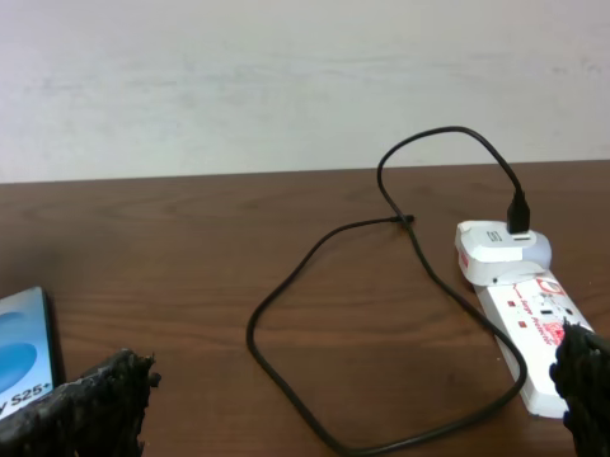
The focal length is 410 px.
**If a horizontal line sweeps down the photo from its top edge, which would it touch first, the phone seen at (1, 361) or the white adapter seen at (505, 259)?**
the white adapter

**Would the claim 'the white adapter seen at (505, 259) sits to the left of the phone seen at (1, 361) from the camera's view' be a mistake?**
yes

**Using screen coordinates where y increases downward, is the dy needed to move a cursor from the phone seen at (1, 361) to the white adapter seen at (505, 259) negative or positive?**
negative

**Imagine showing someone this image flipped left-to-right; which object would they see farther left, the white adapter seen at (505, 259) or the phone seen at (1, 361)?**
the white adapter

